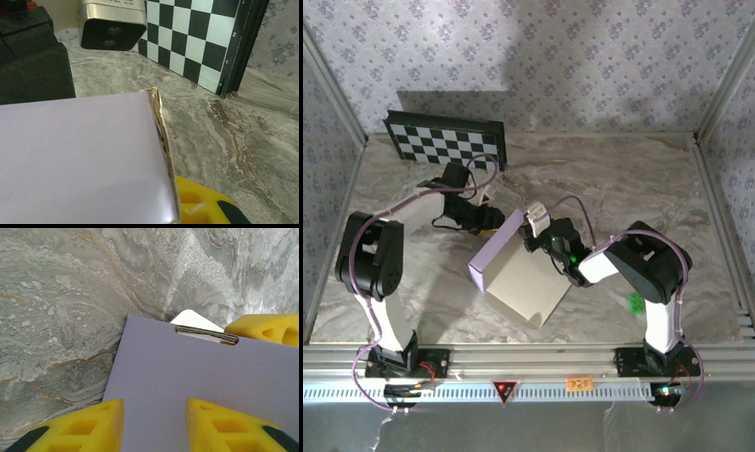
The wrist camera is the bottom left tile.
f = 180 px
**Check if the point at (54, 353) is closer to camera than the lavender panel at (196, 373).
[A] No
[B] Yes**
[A] No

**Check if the point at (50, 396) is closer to camera than the point at (100, 358).
[A] Yes
[B] No**
[A] Yes

**Check if the point at (182, 383) is closer to camera than the point at (134, 241).
[A] No
[B] Yes**
[B] Yes

**Check if the point at (212, 344) is closer to camera than the point at (149, 366).
[A] Yes
[B] No**
[A] Yes

**what's the real distance the lavender panel at (196, 373) to the point at (149, 366)
[A] 0.034 m
[B] 0.049 m**
[A] 0.034 m

